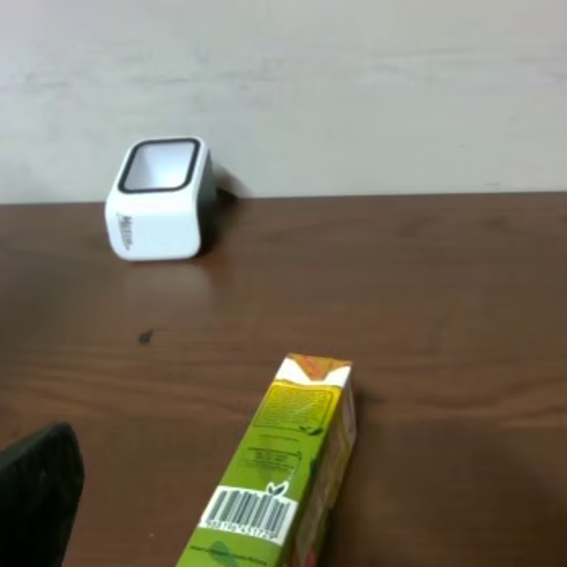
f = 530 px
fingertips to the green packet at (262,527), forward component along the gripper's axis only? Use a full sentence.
Moving straight along its axis, the tool tip reaches the level of the green packet at (262,527) after 6.9 centimeters.
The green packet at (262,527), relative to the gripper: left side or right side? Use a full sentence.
The side of the gripper that the green packet at (262,527) is on is the left.
